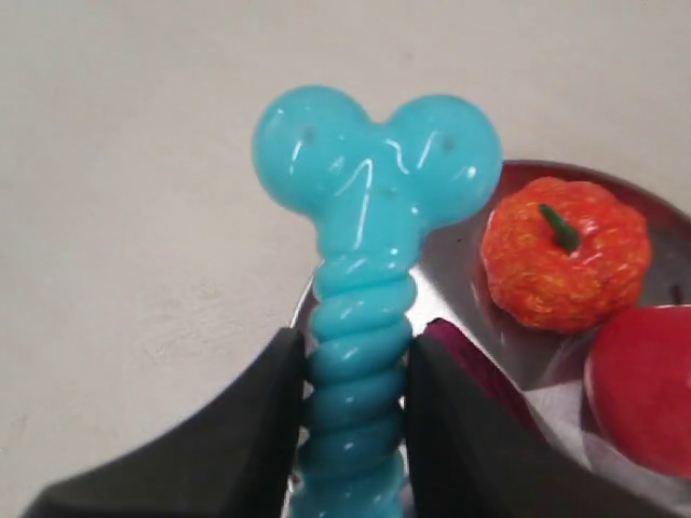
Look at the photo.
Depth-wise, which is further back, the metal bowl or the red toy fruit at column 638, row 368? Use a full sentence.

Between the red toy fruit at column 638, row 368 and the metal bowl, the one that lies farther from the camera is the metal bowl.

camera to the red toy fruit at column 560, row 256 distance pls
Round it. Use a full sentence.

The picture puts the red toy fruit at column 560, row 256 at a depth of 26 centimeters.

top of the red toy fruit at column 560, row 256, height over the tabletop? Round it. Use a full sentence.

The top of the red toy fruit at column 560, row 256 is 7 centimeters above the tabletop.

